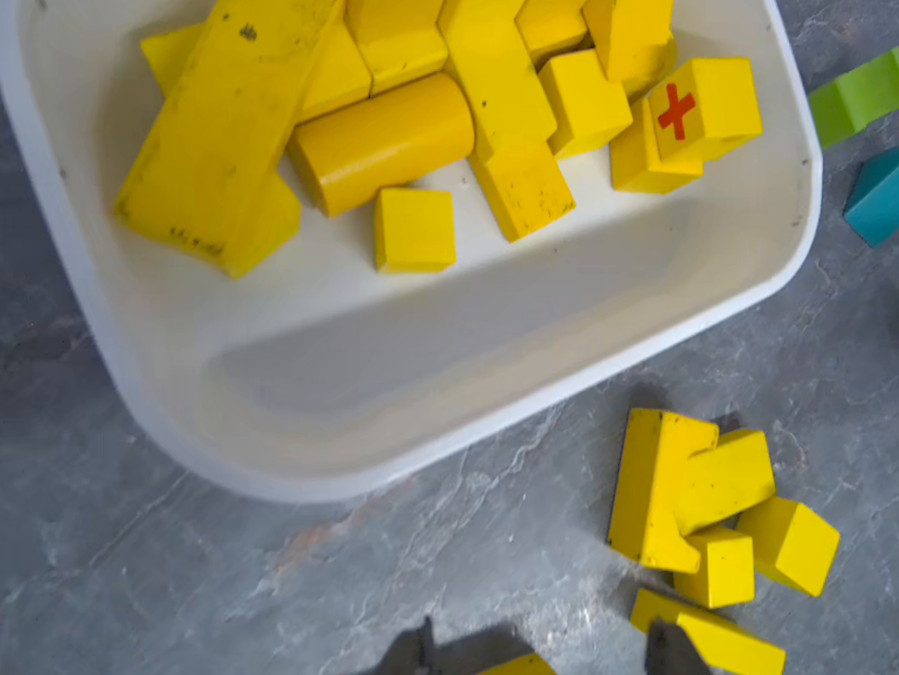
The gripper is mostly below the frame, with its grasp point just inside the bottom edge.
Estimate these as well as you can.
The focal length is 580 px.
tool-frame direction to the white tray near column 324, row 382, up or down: Down
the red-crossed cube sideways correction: Right by 6.5 cm
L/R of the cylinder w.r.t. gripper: Left
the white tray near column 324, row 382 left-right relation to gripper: Left
